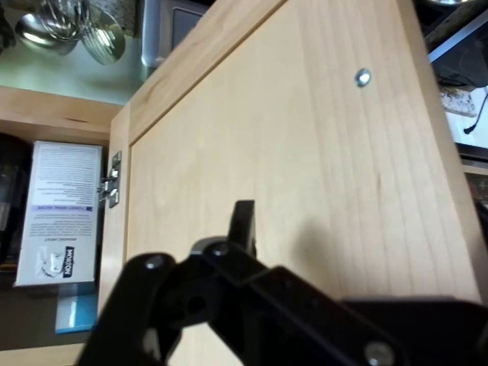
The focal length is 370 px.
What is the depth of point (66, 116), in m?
0.430
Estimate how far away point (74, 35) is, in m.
0.647
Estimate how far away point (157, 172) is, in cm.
33.0
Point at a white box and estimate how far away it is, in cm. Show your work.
Location: (62, 213)
Endpoints: (54, 284), (64, 143)
Size in pixels = √((64 − 54)² + (284 − 143)²) = 141 px
Real size ≈ 16.7 cm
Distance = focal length × real size / size in pixels = 370 × 16.7 / 141 = 43.8 cm
